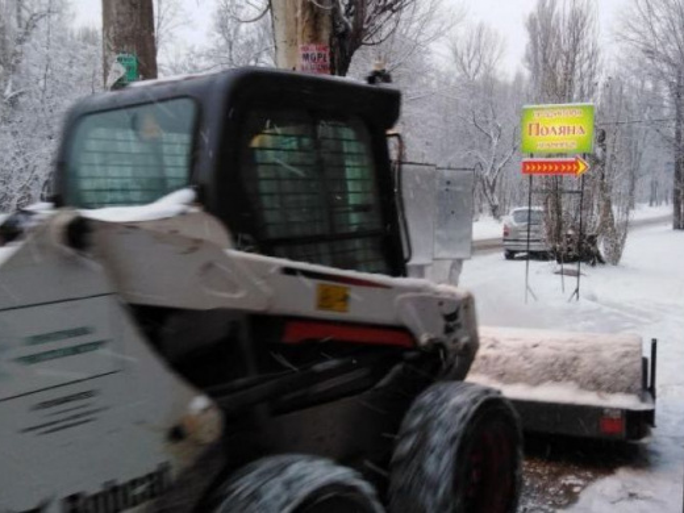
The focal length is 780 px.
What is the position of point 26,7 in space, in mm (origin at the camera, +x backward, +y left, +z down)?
(-30006, 12113, -9583)

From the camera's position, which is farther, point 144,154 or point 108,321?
point 144,154

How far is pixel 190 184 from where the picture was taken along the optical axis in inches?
119

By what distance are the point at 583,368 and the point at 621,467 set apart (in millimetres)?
761

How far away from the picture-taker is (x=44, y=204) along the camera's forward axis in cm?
244

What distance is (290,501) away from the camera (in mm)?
2490

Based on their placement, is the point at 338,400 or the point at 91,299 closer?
the point at 91,299

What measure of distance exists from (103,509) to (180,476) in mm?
316

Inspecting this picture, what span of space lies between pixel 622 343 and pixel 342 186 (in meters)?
3.46

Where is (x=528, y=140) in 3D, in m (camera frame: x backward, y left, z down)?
(-16.78, -3.99, -2.50)

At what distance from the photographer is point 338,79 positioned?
357 centimetres

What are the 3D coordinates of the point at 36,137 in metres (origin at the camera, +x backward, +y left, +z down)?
(-26.42, 10.35, -4.03)

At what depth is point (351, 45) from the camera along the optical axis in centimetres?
891

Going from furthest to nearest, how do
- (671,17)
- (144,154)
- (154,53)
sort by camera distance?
(671,17)
(154,53)
(144,154)

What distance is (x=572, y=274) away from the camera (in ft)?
58.4

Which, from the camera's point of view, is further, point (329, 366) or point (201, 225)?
point (329, 366)

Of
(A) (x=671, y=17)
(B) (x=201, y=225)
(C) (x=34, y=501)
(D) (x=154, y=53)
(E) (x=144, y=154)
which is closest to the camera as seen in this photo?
(C) (x=34, y=501)

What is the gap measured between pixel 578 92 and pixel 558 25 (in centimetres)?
334

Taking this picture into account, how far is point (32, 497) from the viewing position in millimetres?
1999

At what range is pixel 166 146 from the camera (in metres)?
3.17

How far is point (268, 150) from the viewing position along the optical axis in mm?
3194

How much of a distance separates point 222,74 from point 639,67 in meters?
41.8

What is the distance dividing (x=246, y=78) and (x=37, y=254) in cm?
126
